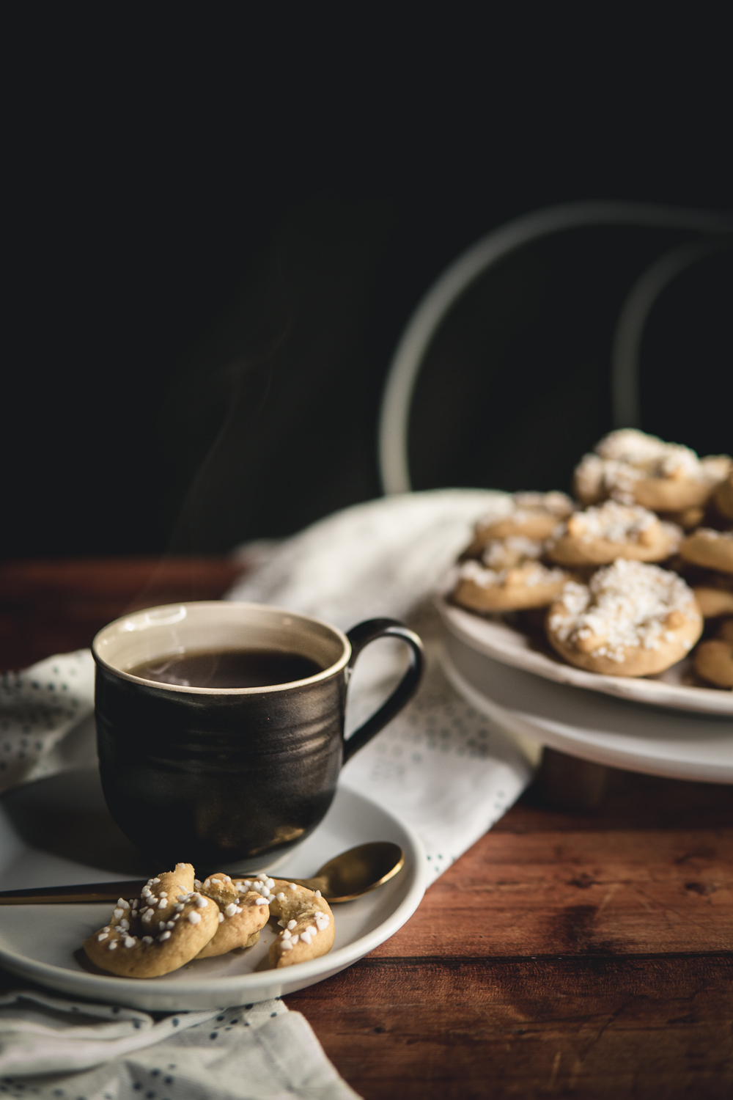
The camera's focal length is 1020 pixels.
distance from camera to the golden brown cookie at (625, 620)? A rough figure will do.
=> The distance between the camera and the golden brown cookie at (625, 620) comes out to 373 mm.
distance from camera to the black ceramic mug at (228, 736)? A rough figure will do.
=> The distance between the camera and the black ceramic mug at (228, 736) comes out to 299 mm.
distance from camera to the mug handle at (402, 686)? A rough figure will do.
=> The distance between the camera and the mug handle at (402, 686) comes out to 356 mm.
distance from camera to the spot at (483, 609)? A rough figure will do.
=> The distance between the camera and the spot at (483, 609) comes out to 410 mm.
